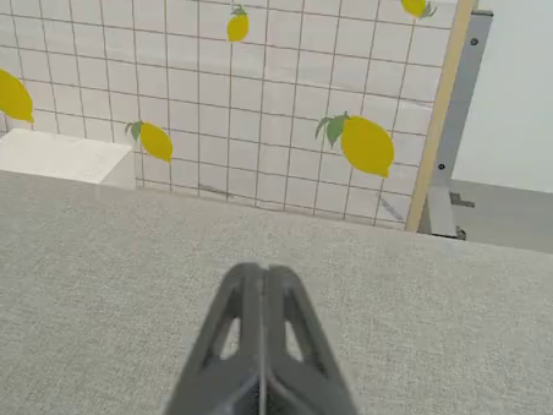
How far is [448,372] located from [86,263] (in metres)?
0.214

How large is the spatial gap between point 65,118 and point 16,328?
74.2 centimetres

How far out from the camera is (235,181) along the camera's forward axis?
3.237ft

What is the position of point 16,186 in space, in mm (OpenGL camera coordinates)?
(-191, 15, -438)

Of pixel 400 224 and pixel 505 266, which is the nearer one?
pixel 505 266

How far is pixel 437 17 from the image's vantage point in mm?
804

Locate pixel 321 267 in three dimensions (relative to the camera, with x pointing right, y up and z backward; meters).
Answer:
(0.029, -0.038, -0.384)

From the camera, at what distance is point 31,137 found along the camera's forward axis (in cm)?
99.4

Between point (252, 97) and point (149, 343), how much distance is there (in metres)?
0.645

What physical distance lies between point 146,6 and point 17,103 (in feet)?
0.971

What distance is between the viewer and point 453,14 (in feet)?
2.623

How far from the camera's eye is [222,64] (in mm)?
888

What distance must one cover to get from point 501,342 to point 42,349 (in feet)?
0.811

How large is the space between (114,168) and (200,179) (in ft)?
0.472

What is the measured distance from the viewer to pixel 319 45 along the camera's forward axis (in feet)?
2.786

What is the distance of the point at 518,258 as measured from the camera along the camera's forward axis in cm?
42.7

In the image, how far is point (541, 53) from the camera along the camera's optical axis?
98.6 cm

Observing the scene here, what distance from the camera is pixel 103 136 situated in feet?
3.243

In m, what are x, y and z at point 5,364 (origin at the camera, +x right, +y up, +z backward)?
(-0.131, -0.076, -0.284)
